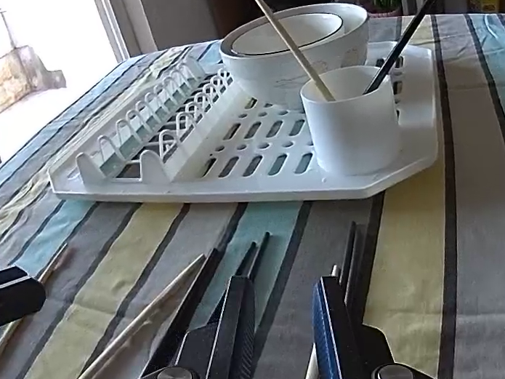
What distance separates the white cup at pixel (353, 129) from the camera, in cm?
~30.5 cm.
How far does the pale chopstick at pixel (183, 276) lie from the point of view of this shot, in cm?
~29.2 cm.
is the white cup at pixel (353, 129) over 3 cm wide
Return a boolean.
True
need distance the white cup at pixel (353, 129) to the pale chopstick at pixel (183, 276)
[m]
~0.153 m.
